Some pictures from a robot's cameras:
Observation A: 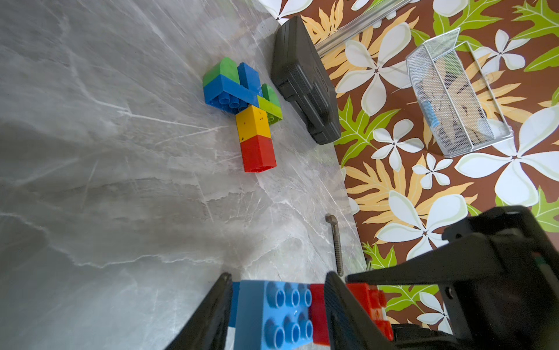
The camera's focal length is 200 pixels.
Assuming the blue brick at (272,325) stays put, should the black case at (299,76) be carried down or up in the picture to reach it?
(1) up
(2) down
2
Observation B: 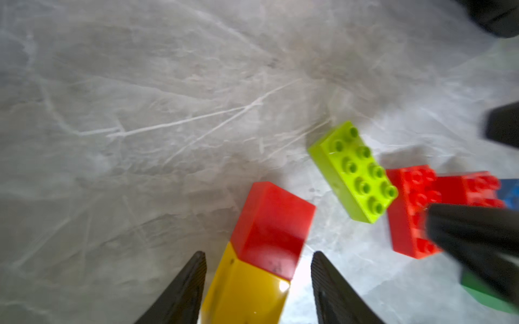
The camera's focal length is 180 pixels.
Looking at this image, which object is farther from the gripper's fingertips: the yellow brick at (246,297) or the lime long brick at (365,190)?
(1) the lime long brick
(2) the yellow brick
1
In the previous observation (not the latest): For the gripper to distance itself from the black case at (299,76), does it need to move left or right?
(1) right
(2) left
2
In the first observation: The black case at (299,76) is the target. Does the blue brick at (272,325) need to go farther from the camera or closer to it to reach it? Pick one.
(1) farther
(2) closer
1
